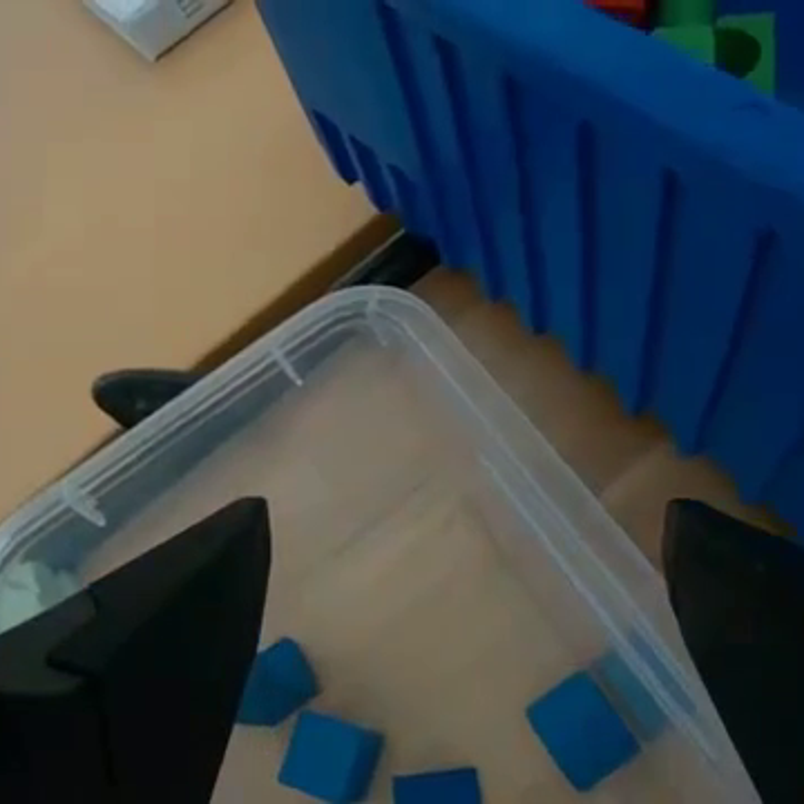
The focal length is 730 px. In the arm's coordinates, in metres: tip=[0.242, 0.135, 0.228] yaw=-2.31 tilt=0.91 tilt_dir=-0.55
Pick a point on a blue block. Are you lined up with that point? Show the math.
Blue block: at (586, 735)
Spot straight below the gripper: (567, 726)
Error right in the picture ≈ 0.006 m
Error up in the picture ≈ -0.004 m
Picture right, in the arm's axes = (cos(yaw), sin(yaw)) = (cos(-2.31), sin(-2.31)) = (-0.674, -0.739)
Picture up, in the arm's axes = (-sin(yaw), cos(yaw)) = (0.739, -0.674)
Move = error right × picture right + error up × picture up = 0.006 × (-0.674, -0.739) + (-0.004) × (0.739, -0.674) = (-0.007, -0.002) m
Goal = tip + move = (0.242, 0.135) + (-0.007, -0.002) = (0.235, 0.133) m
Distance to move = √((-0.007)² + (-0.002)²) = 0.007 m
Lined up (within 0.02 m)? 0.007 < 0.02, so yes
